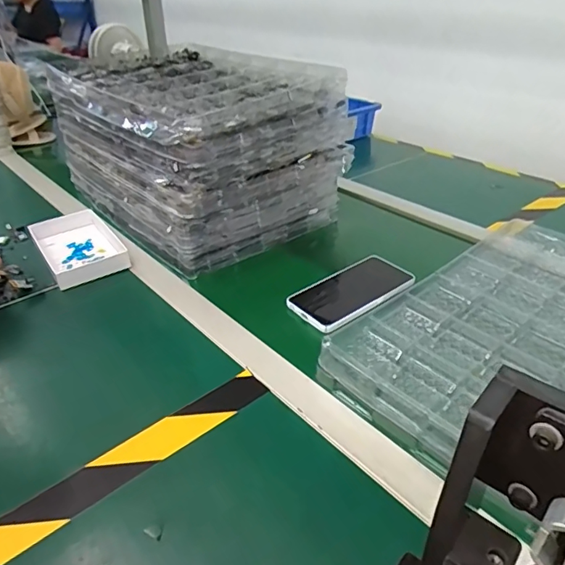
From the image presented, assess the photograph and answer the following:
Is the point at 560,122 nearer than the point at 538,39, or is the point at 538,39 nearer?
the point at 538,39

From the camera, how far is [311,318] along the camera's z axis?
0.567 m

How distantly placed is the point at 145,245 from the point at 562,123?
1.748 meters

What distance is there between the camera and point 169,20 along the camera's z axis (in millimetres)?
1260

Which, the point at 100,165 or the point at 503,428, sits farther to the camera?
the point at 100,165

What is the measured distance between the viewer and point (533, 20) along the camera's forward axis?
155.4cm

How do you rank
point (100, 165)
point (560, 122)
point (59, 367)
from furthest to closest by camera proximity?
point (560, 122) > point (100, 165) > point (59, 367)

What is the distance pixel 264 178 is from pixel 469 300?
318 mm

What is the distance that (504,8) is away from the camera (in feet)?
5.005

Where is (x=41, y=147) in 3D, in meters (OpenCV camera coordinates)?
(-0.572, -0.319, 1.129)

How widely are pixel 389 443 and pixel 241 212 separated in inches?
15.00

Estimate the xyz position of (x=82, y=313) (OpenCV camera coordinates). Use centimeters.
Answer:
(-25.5, 3.9, 60.9)

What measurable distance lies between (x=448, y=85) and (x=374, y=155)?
803 mm

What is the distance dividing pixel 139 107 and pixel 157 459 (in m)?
0.471

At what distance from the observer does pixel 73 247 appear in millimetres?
690

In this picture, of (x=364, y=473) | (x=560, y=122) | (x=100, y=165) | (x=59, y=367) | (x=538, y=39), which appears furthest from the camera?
(x=560, y=122)

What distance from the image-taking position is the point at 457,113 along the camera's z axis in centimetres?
189.4

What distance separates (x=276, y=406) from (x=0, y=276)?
16.49 inches

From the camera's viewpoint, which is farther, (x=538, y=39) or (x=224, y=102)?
(x=538, y=39)

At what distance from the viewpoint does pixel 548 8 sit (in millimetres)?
1521

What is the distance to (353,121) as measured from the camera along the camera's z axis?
1156mm

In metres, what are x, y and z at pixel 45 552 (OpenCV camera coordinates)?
(-0.168, 0.192, 0.338)

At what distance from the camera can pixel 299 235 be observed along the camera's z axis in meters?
0.770
